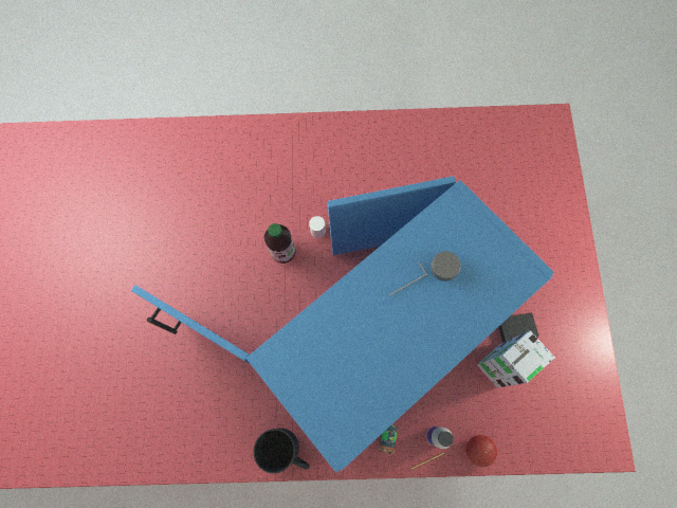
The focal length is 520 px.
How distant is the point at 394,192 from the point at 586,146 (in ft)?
4.800

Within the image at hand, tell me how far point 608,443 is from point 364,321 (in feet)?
2.271

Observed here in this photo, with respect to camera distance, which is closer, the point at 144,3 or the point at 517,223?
the point at 517,223

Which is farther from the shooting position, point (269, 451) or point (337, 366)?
point (269, 451)

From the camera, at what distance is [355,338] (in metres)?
0.952

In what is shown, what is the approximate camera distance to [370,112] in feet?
4.798

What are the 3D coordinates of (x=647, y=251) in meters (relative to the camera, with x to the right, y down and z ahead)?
(1.183, -0.010, 2.007)

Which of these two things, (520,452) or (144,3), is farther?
(144,3)

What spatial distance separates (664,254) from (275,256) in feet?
5.153

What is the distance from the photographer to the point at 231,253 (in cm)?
135.0

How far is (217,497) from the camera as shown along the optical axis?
1.781 meters

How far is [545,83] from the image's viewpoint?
2.232 m

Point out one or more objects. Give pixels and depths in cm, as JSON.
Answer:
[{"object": "cylinder", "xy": [445, 266], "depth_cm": 96.6}, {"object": "mug", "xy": [277, 451], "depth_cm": 120.4}, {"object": "bottle", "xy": [439, 437], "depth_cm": 107.9}]

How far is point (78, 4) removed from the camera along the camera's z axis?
7.866ft

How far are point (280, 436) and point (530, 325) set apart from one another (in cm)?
64.6

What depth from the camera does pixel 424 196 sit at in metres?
1.077

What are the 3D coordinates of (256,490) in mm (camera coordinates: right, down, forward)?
(-280, 805, 1786)

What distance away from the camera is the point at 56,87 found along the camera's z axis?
7.449ft
